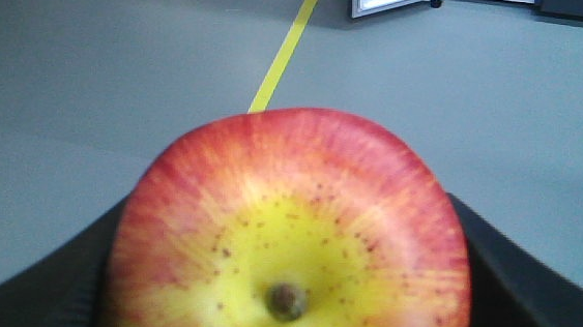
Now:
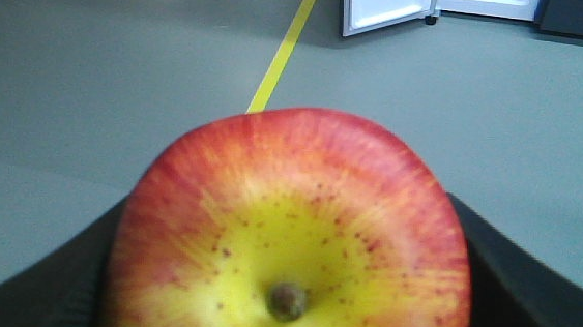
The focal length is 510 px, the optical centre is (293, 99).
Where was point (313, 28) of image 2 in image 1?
[322, 10]
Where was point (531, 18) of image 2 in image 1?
[532, 0]
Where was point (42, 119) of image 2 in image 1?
[64, 95]
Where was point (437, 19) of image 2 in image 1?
[442, 2]
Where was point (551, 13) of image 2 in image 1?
out of view
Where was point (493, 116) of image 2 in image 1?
[496, 92]
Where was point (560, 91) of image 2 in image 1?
[560, 69]
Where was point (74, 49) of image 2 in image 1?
[91, 30]
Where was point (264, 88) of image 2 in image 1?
[276, 66]
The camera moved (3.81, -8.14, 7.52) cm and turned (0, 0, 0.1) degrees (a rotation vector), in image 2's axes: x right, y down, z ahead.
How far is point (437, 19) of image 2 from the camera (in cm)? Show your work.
In image 1: (442, 2)
Lens distortion: small
With the camera's turn undone = (442, 2) rotated by (0, 0, -0.1) degrees = (442, 2)
Disparity in y = 2 - 19 = -17 px
Pixels from centre = 2 - 99 = -97 px
Depth = (focal length * move down - pixels from centre * move ahead) / disparity = (510 * (-8.14) - (-97) * 7.52) / (-17) = (-4151.4 - (-729.44)) / (-17) = -3421.96 / (-17) = 201.3 cm
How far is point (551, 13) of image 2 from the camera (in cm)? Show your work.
In image 1: out of view, so can't triangulate
Estimated depth: about 184.7 cm
